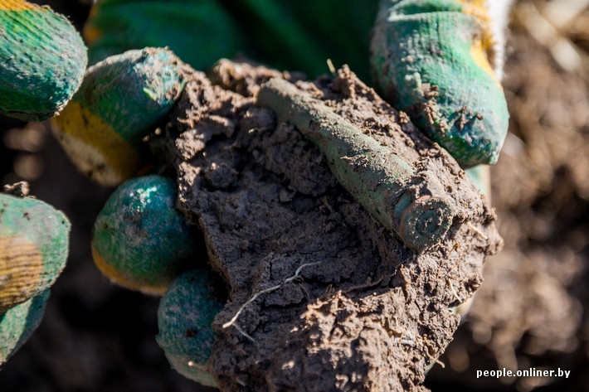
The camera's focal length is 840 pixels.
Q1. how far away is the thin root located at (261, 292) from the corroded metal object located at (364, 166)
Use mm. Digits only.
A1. 37

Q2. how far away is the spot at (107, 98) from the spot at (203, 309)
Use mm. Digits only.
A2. 59

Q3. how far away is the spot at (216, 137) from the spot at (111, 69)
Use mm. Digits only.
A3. 31

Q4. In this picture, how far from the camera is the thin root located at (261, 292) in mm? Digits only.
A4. 185

